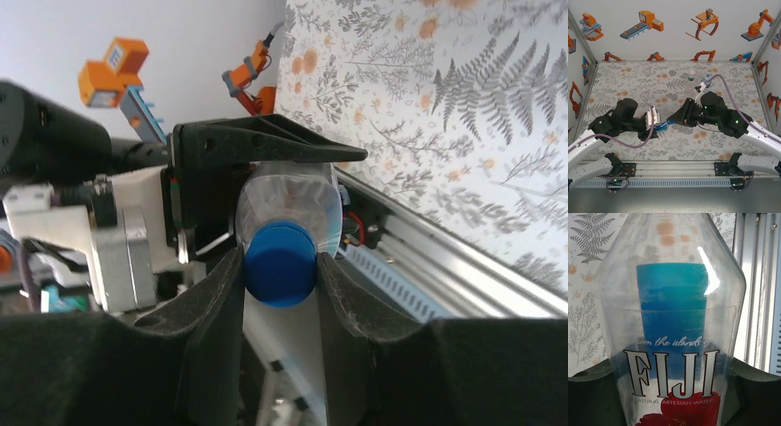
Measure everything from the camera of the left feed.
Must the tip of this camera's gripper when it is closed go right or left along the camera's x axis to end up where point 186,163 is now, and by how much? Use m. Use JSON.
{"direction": "left", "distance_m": 0.052}

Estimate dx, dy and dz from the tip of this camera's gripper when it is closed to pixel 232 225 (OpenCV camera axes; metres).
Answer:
(-0.034, -0.010, 0.088)

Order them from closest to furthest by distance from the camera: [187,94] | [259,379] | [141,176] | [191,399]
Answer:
[191,399], [141,176], [187,94], [259,379]

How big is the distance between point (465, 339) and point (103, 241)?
149 millimetres

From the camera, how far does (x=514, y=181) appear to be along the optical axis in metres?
0.343

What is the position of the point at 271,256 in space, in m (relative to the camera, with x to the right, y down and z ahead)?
(-0.006, 0.017, 0.133)

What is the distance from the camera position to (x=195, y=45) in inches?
25.63

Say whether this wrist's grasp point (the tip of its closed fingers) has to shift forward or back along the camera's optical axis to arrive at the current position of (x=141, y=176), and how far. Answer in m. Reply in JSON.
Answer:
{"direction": "forward", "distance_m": 0.036}

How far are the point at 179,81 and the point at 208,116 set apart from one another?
0.294 feet

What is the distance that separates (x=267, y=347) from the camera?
0.898m

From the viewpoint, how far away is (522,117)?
1.082ft

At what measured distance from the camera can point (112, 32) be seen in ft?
1.882

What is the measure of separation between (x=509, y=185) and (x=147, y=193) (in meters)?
0.339

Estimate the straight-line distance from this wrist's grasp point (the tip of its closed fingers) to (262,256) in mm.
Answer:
17

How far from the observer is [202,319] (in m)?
0.076

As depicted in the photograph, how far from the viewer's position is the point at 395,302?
500mm

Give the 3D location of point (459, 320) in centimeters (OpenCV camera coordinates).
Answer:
(1.8, 1.1, 3.6)

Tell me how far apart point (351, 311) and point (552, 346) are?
0.053 meters

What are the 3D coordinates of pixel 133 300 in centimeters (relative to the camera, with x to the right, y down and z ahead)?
(-7.2, 4.2, 16.3)

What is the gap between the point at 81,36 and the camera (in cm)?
55.4

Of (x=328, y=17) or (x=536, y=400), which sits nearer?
(x=536, y=400)

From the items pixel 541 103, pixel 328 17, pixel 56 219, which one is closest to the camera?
pixel 56 219

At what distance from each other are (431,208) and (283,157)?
0.930 ft

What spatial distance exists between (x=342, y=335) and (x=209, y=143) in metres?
0.137

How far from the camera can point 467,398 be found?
0.034 meters

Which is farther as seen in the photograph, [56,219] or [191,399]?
[56,219]

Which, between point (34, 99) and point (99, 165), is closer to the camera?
point (34, 99)
